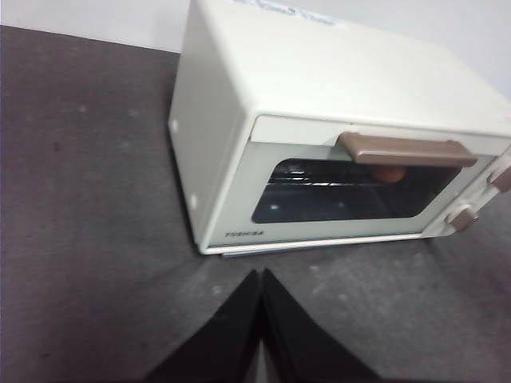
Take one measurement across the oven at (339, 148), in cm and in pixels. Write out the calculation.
Actual span ≈ 25.4 cm
Edges: (339, 23), (339, 244)
Span in pixels = 244 − 23 = 221 px
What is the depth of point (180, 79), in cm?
41.4
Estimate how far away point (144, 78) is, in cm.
59.2
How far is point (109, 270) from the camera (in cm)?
34.6
